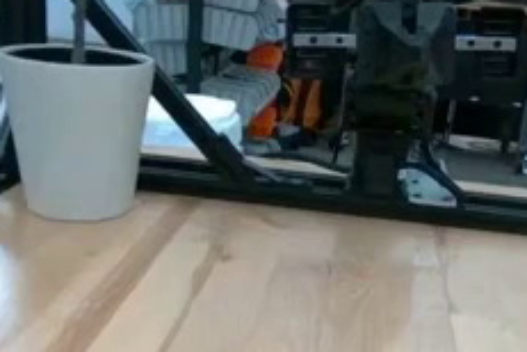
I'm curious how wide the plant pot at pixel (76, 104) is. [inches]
approximately 4.2 inches
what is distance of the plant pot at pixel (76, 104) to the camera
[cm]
approximately 60.2 centimeters
